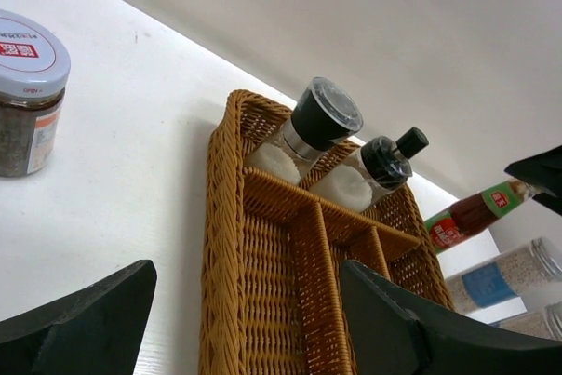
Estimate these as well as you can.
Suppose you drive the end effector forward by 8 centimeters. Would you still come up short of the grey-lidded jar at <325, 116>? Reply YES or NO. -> YES.
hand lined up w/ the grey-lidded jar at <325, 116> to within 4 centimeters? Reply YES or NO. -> NO.
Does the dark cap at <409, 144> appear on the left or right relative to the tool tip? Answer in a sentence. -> To bring the tool in line with the dark cap at <409, 144>, nudge it right.
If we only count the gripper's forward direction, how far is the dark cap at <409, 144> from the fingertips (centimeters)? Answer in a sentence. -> Projected onto the approach axis, the distance from the fingertips to the dark cap at <409, 144> comes to 21.8 centimeters.
